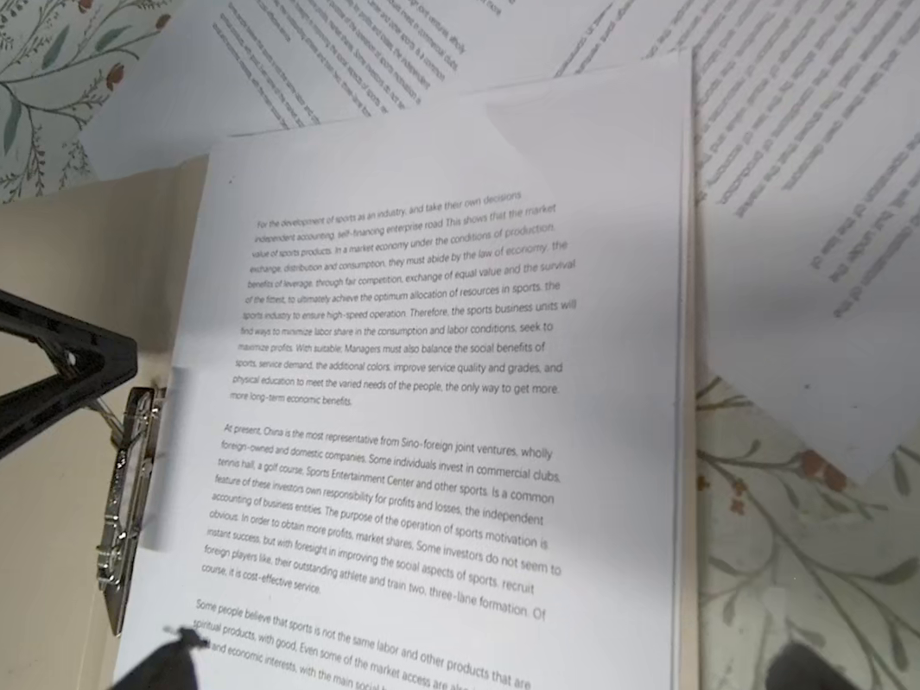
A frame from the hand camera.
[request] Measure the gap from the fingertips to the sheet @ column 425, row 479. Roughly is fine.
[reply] About 107 millimetres straight-line.
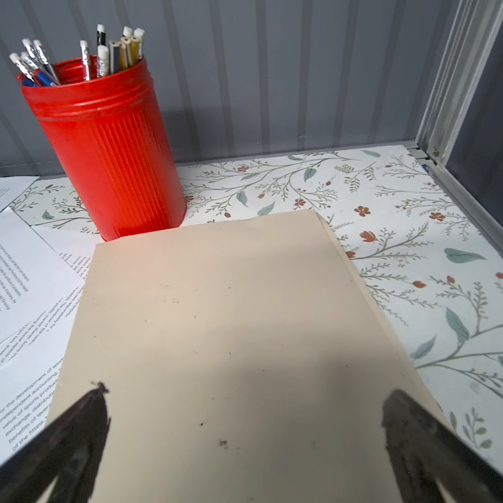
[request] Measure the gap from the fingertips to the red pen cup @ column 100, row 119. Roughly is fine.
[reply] About 231 millimetres straight-line.
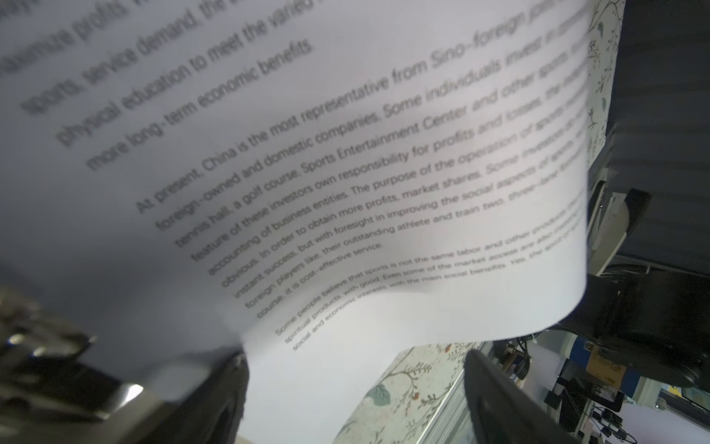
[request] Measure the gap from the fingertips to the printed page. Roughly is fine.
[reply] About 68 millimetres straight-line.
